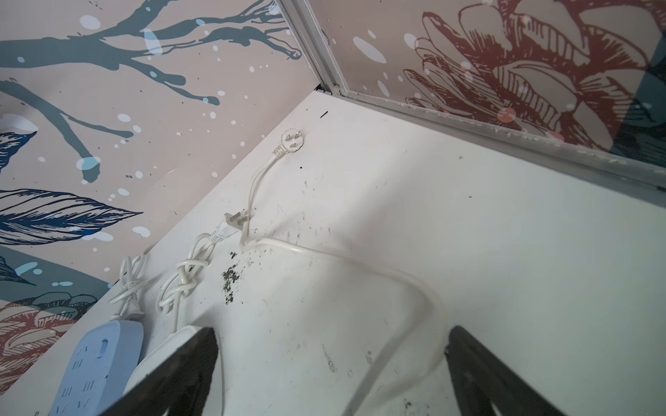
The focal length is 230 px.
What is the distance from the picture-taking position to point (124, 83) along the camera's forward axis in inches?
13.73

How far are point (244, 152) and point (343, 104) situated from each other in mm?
231

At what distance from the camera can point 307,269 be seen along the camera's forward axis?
23.8 cm

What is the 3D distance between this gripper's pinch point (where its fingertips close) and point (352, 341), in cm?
10.2

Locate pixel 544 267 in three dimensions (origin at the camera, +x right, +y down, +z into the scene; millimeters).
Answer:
(137, 38, 150)

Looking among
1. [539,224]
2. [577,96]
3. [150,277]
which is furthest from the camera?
[150,277]

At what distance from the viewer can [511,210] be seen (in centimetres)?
17.6

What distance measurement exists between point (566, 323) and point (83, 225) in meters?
0.615

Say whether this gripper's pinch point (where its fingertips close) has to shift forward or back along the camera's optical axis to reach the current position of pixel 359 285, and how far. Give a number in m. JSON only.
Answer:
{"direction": "forward", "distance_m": 0.109}

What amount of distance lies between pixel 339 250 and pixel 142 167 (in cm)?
39.2

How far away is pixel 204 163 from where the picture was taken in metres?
0.451

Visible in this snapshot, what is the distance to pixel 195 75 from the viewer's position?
38.7 cm

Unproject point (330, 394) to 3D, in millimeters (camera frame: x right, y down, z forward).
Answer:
(-1, 129, 170)

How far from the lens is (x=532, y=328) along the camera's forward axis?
138 mm

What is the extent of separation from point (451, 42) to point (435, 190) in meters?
0.145

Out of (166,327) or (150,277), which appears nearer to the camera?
(166,327)

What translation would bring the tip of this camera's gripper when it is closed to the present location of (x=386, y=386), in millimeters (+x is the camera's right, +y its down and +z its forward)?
(38, 64, 62)

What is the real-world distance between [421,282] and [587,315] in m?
0.089

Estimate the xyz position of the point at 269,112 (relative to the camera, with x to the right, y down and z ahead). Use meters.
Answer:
(-0.126, -0.173, 0.472)

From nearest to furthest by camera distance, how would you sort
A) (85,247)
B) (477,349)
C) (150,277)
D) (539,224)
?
(477,349) → (539,224) → (150,277) → (85,247)

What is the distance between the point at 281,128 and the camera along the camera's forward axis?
1.435ft

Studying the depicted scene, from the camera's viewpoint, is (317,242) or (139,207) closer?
(317,242)

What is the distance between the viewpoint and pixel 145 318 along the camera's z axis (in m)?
0.326

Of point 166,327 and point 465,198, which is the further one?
point 166,327

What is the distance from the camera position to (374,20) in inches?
11.56

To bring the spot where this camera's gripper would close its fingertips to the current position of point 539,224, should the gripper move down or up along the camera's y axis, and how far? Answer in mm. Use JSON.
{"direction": "up", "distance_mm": 37}

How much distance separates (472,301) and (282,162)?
0.301 metres
